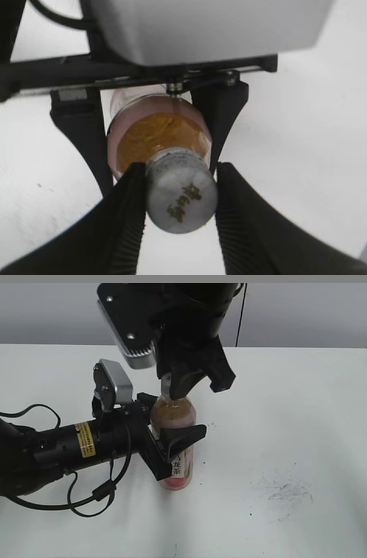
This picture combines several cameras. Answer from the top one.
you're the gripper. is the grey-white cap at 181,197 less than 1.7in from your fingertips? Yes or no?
yes
